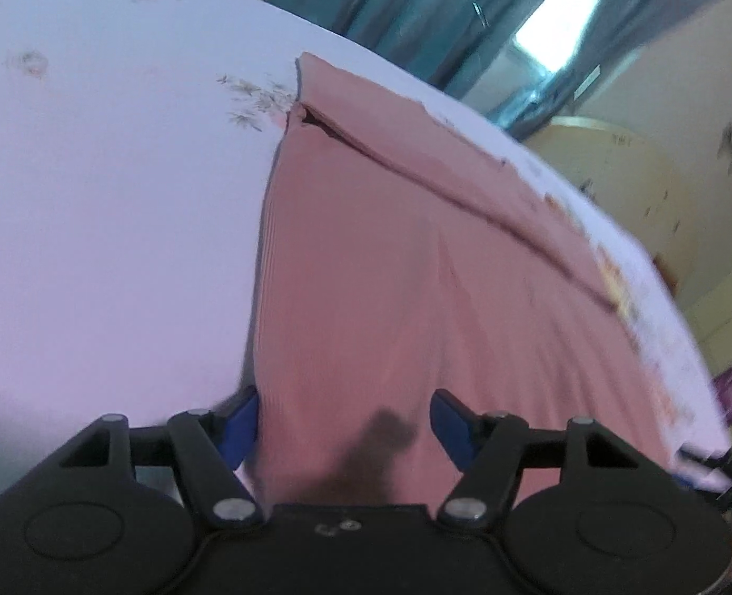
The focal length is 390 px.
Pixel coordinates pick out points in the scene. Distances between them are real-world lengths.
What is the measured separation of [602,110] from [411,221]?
1726 millimetres

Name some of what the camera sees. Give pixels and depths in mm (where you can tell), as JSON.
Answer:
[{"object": "bright window", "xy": [566, 16]}, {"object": "pink ribbed garment", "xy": [387, 274], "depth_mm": 242}, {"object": "cream cabinet", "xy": [619, 184], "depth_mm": 1585}, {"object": "floral bed sheet", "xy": [97, 184], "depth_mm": 162}]

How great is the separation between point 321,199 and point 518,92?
155.3cm

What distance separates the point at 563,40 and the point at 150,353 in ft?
5.721

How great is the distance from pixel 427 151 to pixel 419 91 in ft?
0.870

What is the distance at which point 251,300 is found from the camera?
179mm

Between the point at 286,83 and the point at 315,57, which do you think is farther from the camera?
the point at 315,57

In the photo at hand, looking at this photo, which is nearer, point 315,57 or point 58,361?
point 58,361

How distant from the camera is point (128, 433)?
8.2cm

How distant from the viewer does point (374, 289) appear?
8.95 inches

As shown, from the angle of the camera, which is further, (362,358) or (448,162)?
(448,162)

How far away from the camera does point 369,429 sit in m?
0.170

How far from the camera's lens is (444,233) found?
313mm

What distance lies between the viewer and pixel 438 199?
1.145 feet

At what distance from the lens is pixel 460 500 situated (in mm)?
63

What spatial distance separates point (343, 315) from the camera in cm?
20.3

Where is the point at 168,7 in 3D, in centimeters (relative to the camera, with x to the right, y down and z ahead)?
(-23.9, -36.3, 33.9)

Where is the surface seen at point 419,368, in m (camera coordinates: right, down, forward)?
(0.029, 0.038, 0.210)
